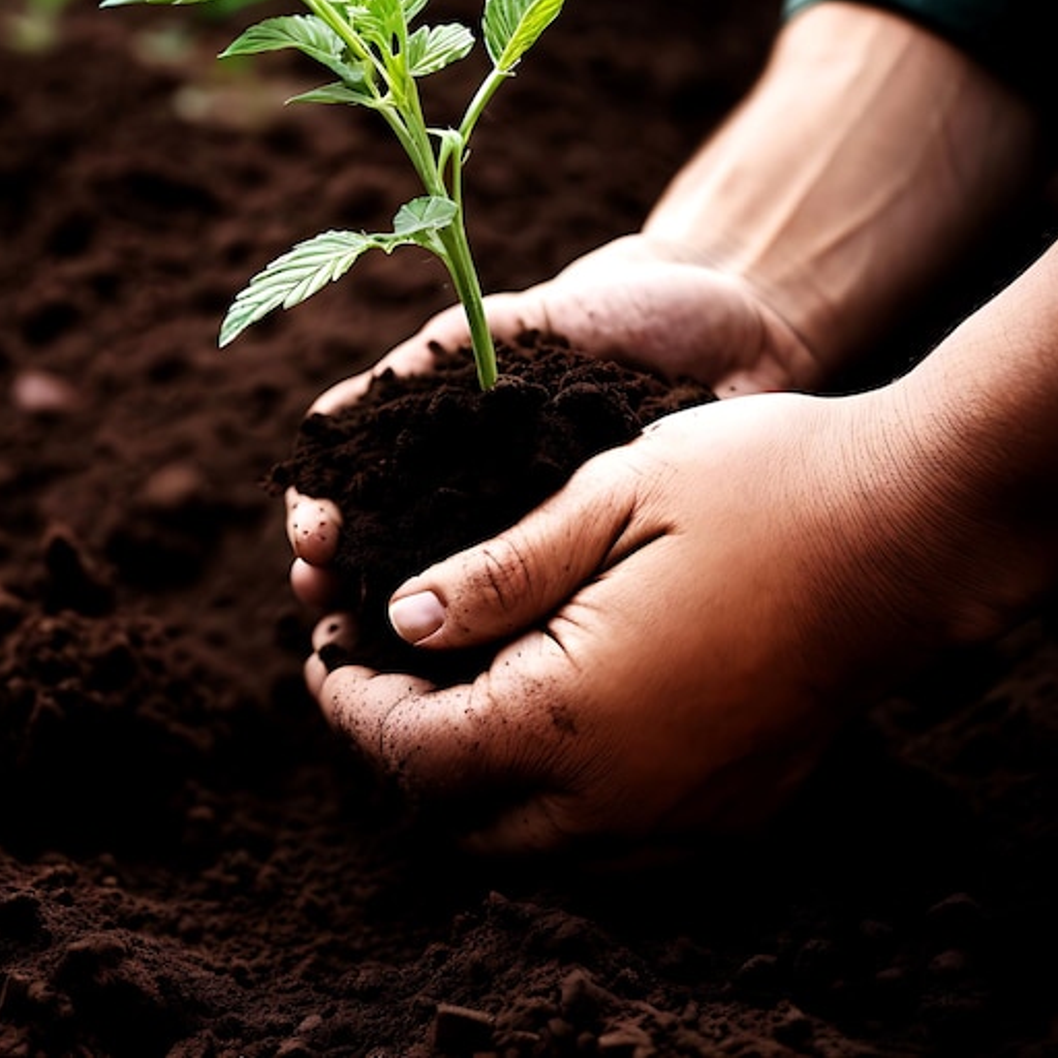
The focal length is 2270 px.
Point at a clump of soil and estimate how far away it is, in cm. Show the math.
Location: (461, 463)
Endpoints: (333, 567), (693, 381)
Size in pixels = sqrt((693 - 333)^2 + (567 - 381)^2) = 405 px
Physical size ≈ 9.9 cm
Depth = focal length * physical size / size in pixels = 2270 * 9.9 / 405 = 55.5 cm
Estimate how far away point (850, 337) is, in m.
0.665
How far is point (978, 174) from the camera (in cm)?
67.4
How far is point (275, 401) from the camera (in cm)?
75.9
